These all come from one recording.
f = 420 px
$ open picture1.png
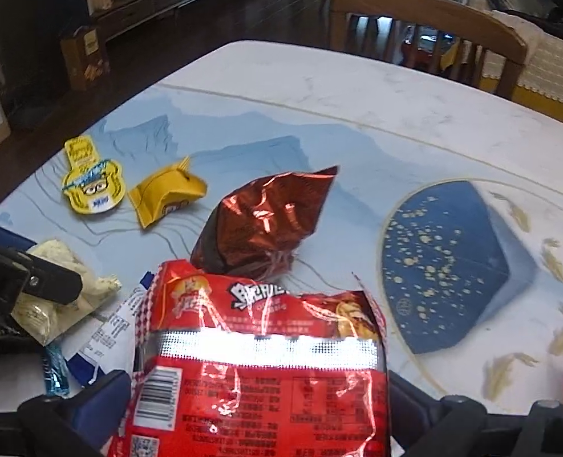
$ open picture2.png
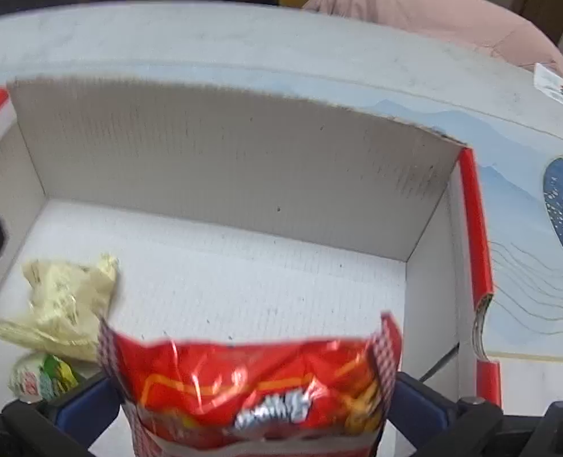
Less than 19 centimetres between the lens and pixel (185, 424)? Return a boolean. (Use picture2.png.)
True

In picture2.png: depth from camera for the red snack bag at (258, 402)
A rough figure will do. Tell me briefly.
Somewhere near 10 centimetres.

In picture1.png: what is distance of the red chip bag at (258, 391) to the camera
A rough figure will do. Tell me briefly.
It's roughly 11 centimetres from the lens.

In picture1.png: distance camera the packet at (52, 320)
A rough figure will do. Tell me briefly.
Around 19 centimetres.

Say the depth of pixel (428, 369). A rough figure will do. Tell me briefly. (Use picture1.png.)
Close to 23 centimetres.

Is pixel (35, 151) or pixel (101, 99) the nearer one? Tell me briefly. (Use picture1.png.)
It's pixel (35, 151).

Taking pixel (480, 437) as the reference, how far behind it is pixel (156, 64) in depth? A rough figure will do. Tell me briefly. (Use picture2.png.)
Pixel (156, 64) is farther by 36 centimetres.

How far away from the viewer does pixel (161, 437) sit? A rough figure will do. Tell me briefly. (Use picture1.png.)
10 centimetres.

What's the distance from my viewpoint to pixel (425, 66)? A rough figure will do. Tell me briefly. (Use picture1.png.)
It's about 217 centimetres away.

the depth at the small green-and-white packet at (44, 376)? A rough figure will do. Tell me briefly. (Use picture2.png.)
Its depth is about 19 centimetres.

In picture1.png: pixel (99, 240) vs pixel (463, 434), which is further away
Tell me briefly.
Pixel (99, 240).

